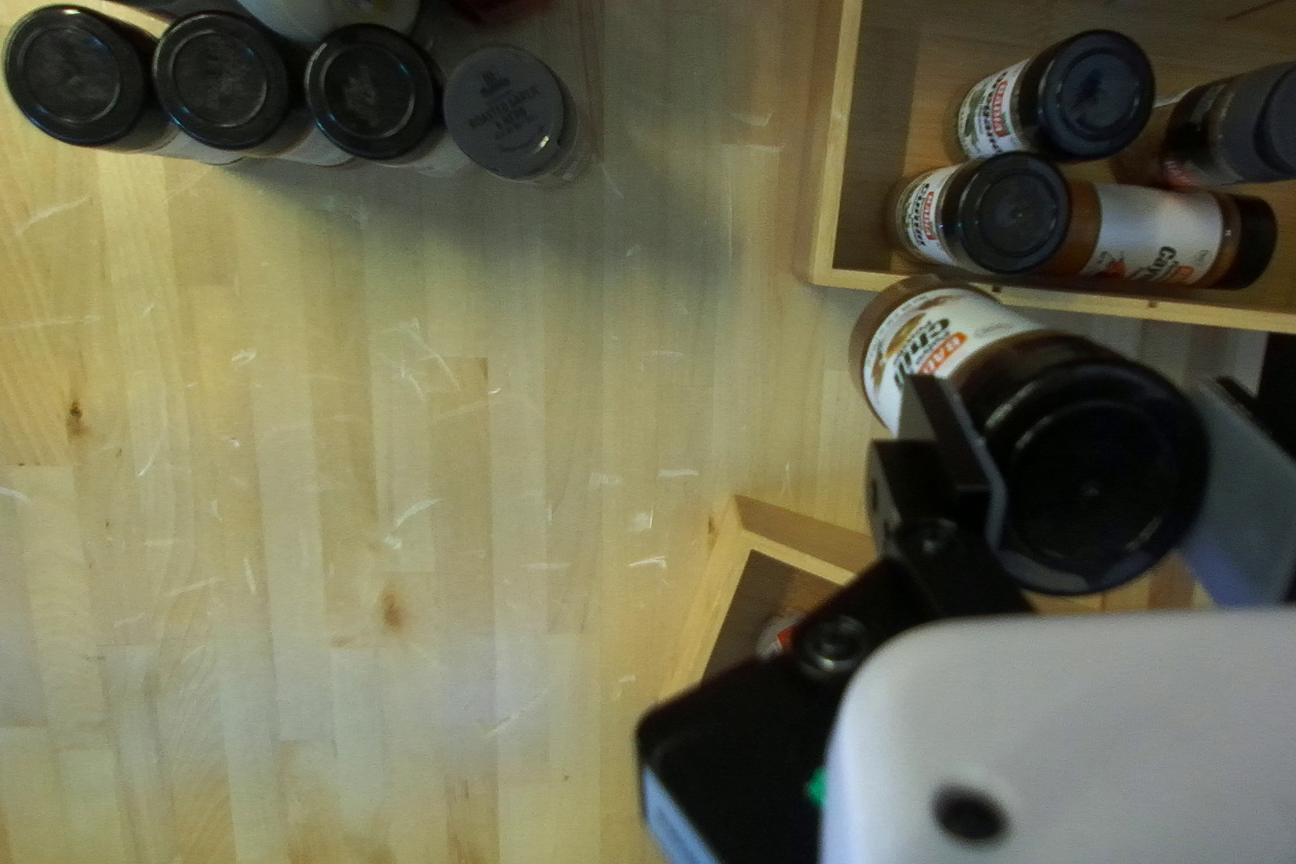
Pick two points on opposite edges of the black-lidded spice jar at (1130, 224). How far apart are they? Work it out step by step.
Physical size ≈ 17.5 cm
Endpoints: (892, 204), (1275, 237)
Apparent size = √((1275 − 892)² + (237 − 204)²) = 384 px
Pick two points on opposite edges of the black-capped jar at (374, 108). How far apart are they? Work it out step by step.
Physical size ≈ 4.3 cm
Endpoints: (320, 128), (439, 86)
Apparent size = √((439 − 320)² + (128 − 86)²) = 126 px
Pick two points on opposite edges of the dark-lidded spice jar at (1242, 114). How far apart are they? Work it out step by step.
Physical size ≈ 4.1 cm
Endpoints: (1236, 76), (1253, 183)
Apparent size = √((1253 − 1236)² + (183 − 76)²) = 108 px
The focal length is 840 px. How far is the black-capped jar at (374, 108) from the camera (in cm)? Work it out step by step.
Depth = focal length × physical size ÷ apparent size = 840 × 4.3 ÷ 126 = 28.7 cm
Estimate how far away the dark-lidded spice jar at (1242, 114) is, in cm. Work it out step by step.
Depth = focal length × physical size ÷ apparent size = 840 × 4.1 ÷ 108 = 31.9 cm
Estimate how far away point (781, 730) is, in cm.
10.1
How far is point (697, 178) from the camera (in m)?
0.41
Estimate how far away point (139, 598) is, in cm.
42.5
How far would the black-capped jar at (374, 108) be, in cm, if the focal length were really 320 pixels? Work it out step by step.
Depth = focal length × physical size ÷ apparent size = 320 × 4.3 ÷ 126 = 10.9 cm
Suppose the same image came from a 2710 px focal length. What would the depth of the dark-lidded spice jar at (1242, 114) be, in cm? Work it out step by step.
Depth = focal length × physical size ÷ apparent size = 2710 × 4.1 ÷ 108 = 102.9 cm
